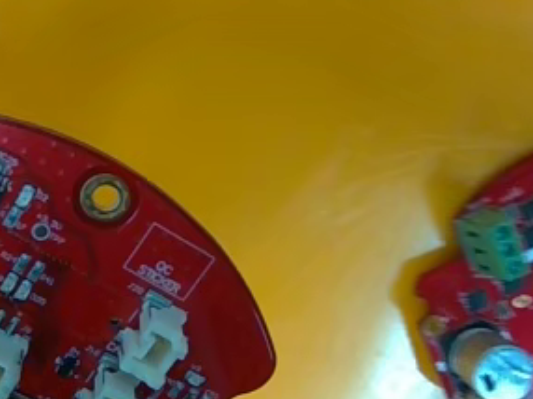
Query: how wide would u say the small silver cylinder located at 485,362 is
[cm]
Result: 1.5 centimeters
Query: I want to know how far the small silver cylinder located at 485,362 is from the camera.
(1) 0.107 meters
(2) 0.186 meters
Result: (2)
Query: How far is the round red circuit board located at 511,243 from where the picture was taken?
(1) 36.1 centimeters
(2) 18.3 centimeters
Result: (2)
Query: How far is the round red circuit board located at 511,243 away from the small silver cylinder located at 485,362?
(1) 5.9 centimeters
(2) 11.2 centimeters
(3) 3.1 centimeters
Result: (3)
